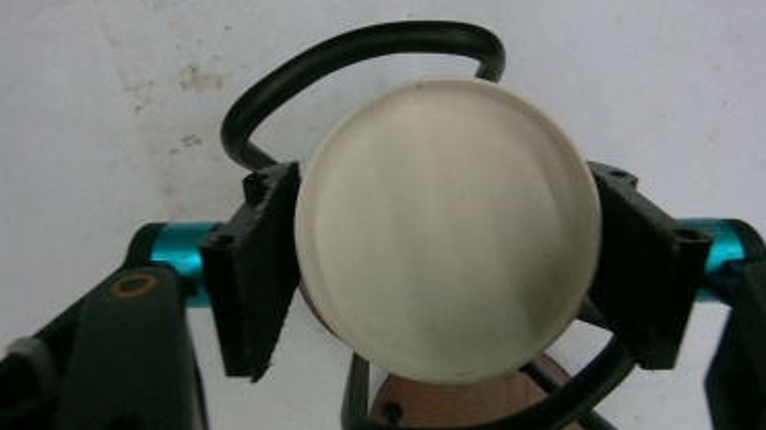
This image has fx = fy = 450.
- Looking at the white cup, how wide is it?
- ~56 mm
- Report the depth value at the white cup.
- ~84 mm
